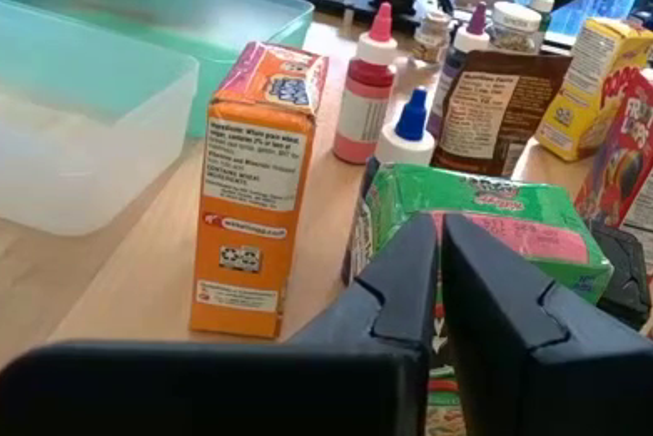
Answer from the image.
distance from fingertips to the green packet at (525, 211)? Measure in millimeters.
71
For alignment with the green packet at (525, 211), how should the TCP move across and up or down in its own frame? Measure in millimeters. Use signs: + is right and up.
34, -24
